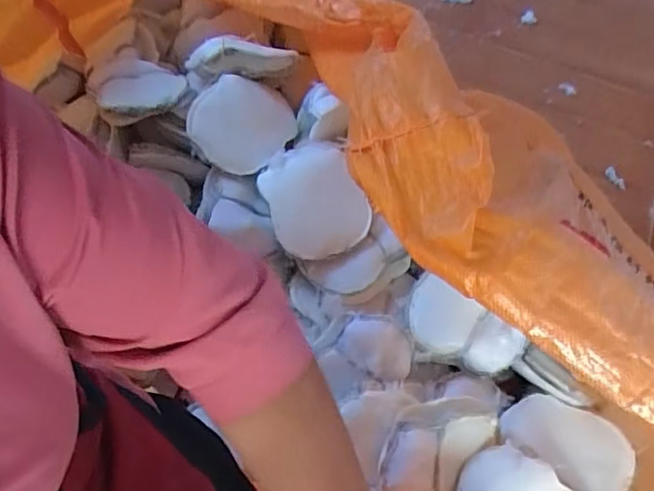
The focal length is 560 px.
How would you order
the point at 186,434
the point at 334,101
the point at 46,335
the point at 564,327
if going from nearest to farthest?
the point at 46,335 → the point at 564,327 → the point at 186,434 → the point at 334,101

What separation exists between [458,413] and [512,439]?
8.7 centimetres

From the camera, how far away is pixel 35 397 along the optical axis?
0.27 m

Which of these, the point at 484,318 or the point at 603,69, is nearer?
the point at 484,318

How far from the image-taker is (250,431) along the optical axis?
34.5cm

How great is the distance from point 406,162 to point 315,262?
373mm

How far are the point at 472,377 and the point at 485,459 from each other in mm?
125

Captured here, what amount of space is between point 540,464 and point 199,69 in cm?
73.5

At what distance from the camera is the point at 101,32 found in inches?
37.21

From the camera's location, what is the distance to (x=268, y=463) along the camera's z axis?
34.6cm

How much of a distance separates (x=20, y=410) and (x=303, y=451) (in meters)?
0.16

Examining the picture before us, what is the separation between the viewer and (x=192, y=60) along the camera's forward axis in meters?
0.88

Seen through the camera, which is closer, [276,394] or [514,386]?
[276,394]

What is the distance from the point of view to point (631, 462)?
0.72 metres

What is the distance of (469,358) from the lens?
812 mm

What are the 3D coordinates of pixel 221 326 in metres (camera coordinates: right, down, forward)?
(-0.064, 0.050, 0.341)

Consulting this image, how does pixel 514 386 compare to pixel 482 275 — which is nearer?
pixel 482 275

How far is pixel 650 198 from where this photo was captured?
1.24 metres

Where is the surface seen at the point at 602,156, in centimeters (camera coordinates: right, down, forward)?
(66.8, -21.4, 137.1)

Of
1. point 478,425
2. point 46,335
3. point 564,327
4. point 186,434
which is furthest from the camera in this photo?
point 478,425

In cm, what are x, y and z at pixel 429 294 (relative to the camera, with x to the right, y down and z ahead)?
(15.4, 7.4, 84.1)

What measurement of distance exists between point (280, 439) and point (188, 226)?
14.2cm

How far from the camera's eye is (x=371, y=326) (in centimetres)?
79.3
